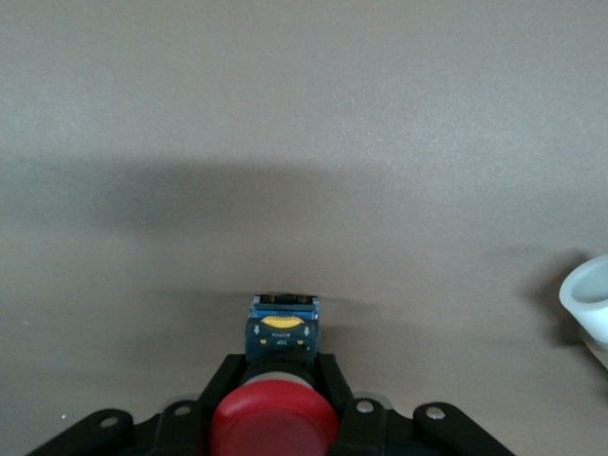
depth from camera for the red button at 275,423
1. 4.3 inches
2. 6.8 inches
1
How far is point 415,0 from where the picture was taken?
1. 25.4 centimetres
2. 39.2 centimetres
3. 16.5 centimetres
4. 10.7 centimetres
3
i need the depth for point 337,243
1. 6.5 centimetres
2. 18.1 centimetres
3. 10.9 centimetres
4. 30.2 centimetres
2
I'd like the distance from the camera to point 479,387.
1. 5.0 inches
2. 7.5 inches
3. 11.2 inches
2
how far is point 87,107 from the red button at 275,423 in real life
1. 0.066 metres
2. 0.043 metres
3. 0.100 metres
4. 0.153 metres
4
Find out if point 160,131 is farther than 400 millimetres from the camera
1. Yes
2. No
2
